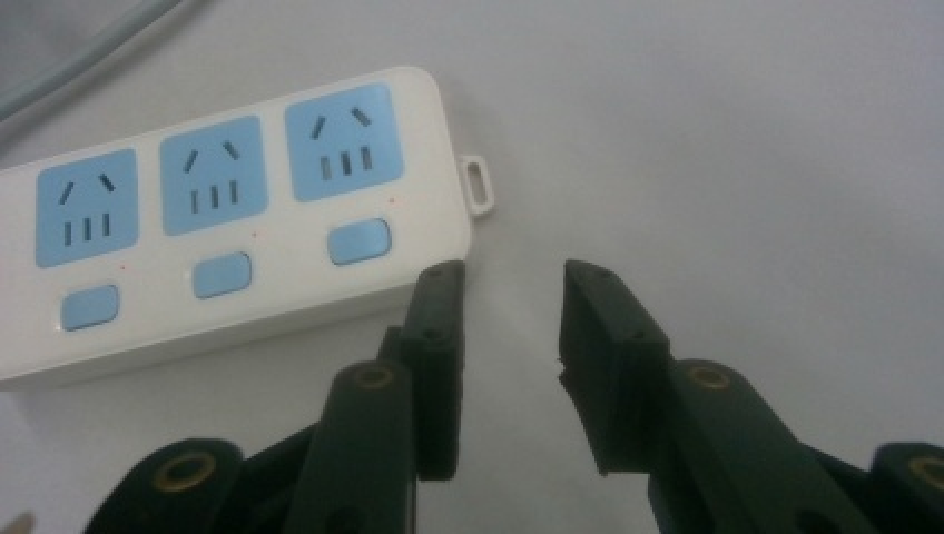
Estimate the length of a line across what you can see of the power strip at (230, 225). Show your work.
Physical size ~ 7.3 cm
Edges: (202, 117), (259, 337)
Size in the image = sqrt((259 - 202)**2 + (337 - 117)**2) = 227 px
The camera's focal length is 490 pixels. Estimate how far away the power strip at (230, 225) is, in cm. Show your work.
Depth = focal length * physical size / size in the image = 490 * 7.3 / 227 = 15.8 cm
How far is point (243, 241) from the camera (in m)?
0.143
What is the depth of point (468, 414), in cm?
15.3
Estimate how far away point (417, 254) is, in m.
0.137
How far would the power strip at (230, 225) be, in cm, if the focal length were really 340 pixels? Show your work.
Depth = focal length * physical size / size in the image = 340 * 7.3 / 227 = 10.9 cm
